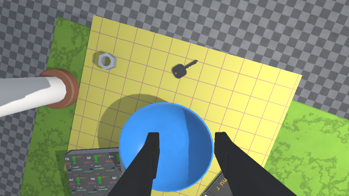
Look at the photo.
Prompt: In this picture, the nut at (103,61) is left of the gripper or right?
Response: left

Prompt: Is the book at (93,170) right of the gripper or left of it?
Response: left

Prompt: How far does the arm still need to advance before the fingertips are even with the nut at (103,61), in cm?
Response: 24.7

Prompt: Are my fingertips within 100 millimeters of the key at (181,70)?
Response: No

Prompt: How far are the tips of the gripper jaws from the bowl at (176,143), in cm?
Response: 25.6

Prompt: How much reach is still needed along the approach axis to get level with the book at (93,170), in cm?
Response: 21.1

